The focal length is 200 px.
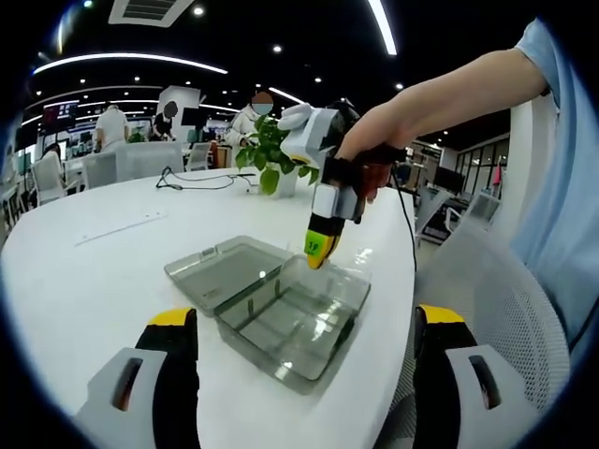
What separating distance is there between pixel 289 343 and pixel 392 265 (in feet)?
0.960

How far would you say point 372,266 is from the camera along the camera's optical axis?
37.5 cm

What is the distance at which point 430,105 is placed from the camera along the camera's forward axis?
0.463 feet

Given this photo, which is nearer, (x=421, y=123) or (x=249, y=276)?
(x=421, y=123)

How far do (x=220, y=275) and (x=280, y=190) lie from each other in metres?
0.506

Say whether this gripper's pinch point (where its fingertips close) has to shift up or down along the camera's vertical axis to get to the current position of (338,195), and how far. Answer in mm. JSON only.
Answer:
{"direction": "up", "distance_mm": 85}

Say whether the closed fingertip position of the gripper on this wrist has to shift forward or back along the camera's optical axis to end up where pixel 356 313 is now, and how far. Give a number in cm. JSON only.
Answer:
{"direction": "forward", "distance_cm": 7.5}

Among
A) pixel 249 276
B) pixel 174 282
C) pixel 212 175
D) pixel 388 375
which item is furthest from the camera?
pixel 212 175

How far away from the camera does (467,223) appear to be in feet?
0.941

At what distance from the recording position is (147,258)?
10.16 inches

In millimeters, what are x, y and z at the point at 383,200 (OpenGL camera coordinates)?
(447, 128, -1053)

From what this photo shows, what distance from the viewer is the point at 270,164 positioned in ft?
2.152

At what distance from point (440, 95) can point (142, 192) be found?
2.857 feet

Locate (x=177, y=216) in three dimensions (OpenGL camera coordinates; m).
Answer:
(-0.329, 0.017, -0.435)

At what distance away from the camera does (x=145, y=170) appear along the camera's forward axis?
0.804 metres

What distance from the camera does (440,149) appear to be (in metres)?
4.838

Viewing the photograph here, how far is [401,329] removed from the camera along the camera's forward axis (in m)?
0.220

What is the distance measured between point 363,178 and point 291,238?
25.7cm

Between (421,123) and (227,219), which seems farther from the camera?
(227,219)

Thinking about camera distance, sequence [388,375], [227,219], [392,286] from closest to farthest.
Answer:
[388,375]
[392,286]
[227,219]

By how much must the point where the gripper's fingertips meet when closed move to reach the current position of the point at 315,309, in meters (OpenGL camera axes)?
(0.012, -0.057, -0.131)

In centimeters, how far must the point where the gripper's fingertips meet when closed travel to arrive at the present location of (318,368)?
10.2

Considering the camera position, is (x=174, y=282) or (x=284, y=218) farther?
(x=284, y=218)

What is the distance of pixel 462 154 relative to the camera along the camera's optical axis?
14.635 ft

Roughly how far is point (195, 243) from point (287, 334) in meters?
0.255

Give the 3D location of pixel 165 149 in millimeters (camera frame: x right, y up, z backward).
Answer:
(-838, 445, -909)

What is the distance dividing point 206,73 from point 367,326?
217.87 inches
